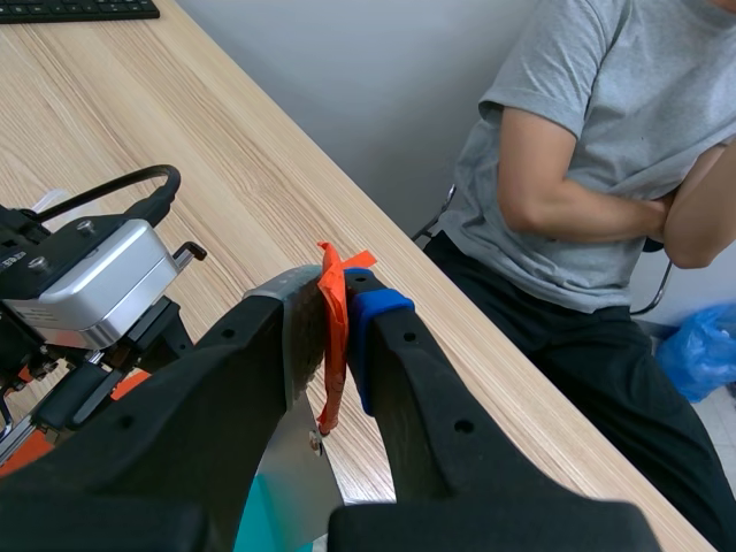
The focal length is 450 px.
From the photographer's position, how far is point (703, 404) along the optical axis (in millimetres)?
1642

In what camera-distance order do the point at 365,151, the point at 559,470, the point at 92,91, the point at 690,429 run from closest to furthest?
the point at 559,470, the point at 92,91, the point at 690,429, the point at 365,151

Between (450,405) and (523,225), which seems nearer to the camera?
(450,405)

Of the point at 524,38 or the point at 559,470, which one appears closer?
the point at 559,470

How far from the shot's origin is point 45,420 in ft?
0.632

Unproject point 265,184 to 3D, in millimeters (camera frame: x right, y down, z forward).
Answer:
(-130, -105, 532)

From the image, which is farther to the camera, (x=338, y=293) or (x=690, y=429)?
(x=690, y=429)

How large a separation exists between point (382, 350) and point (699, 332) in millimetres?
1804

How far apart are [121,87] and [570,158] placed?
639mm

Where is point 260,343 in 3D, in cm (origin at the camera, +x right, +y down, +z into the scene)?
(-2.3, 1.4, 9.1)

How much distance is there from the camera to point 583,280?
30.11 inches

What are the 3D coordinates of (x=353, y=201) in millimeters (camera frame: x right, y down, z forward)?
(-27, -90, 564)

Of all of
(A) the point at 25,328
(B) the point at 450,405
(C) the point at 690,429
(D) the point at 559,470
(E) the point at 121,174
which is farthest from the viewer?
(C) the point at 690,429

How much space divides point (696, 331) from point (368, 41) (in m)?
1.445

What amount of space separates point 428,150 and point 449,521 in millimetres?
1013

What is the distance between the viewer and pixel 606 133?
2.207 ft

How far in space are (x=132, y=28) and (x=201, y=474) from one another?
730 millimetres

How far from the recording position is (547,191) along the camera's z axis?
2.160 feet

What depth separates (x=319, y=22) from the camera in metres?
0.787

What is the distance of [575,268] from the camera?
2.486 feet

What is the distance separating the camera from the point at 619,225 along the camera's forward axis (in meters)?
0.712

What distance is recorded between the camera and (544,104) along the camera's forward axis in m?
0.644

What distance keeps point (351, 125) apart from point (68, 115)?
22.09 inches
